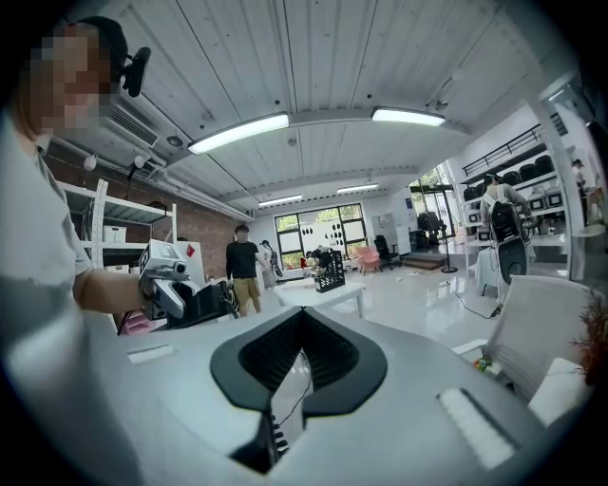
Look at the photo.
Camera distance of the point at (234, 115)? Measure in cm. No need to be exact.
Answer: 138 cm
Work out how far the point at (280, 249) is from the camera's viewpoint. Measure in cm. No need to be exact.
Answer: 464 cm
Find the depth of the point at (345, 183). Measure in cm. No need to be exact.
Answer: 396 cm
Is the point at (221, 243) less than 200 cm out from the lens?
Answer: no
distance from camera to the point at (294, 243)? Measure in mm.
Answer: 4630 mm
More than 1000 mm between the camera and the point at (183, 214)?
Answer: yes
